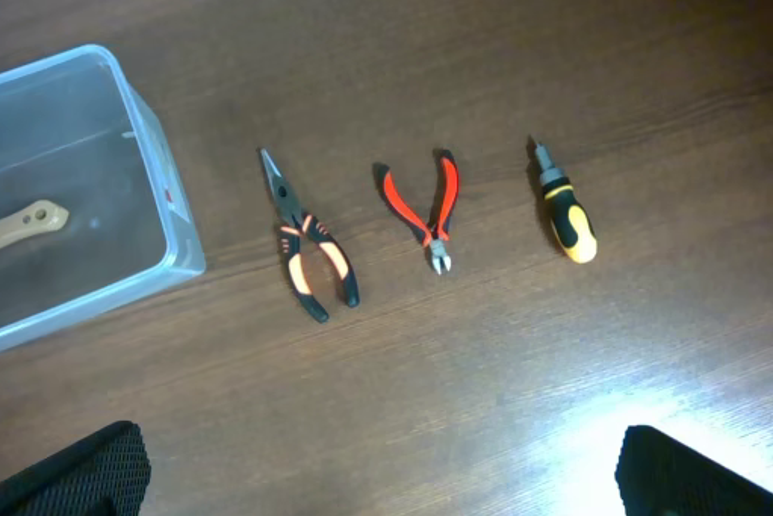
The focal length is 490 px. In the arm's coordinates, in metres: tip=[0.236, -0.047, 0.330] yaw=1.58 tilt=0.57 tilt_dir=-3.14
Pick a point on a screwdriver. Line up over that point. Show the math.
Screwdriver: pixel (572, 227)
Going straight down, the gripper lands at: (382, 365)
Gap right in the image ≈ 0.164 m
Gap up in the image ≈ 0.118 m
Image right, in the arm's axes = (cos(yaw), sin(yaw)) = (cos(1.58), sin(1.58)) = (-0.009, 1.000)
Image up, in the arm's axes = (-sin(yaw), cos(yaw)) = (-1.000, -0.009)
Move = gap right * image right + gap up * image up = 0.164 * (-0.009, 1.000) + 0.118 * (-1.000, -0.009) = (-0.119, 0.163) m
New position = tip + move = (0.236, -0.047) + (-0.119, 0.163) = (0.117, 0.116) m
Length of the move = sqrt((-0.119)^2 + 0.163^2) = 0.202 m
Lined up already (within 0.02 m)? 0.202 >= 0.02, so no
